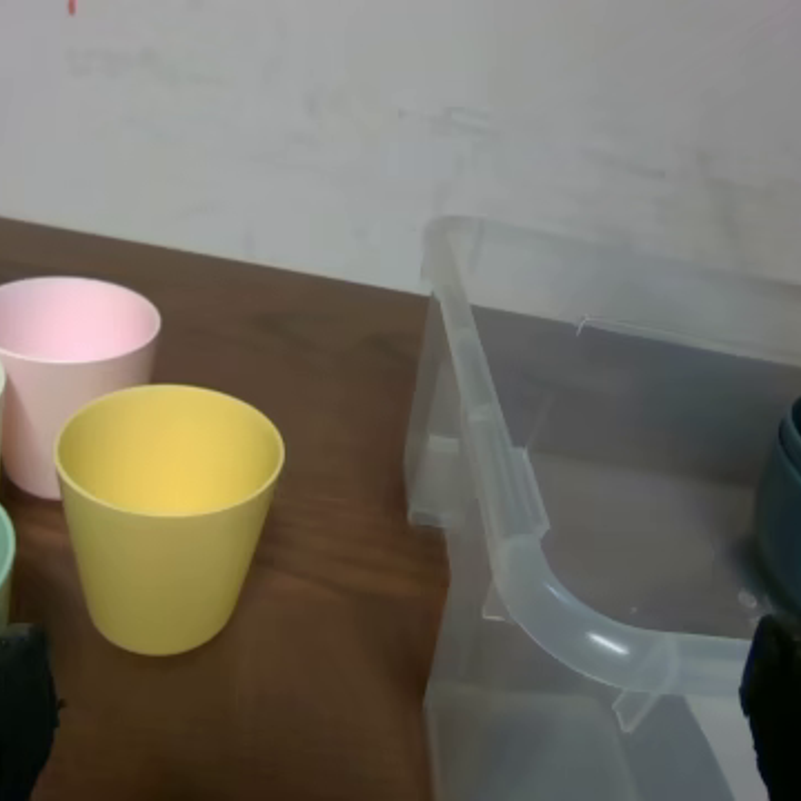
Of the two upright gridlines in a rule-of-thirds overlay, which one, right or left, is more distant from the yellow cup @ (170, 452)?
right

If the camera image were mistakenly flipped horizontally, would the yellow cup appear to the right or left of the gripper?
right

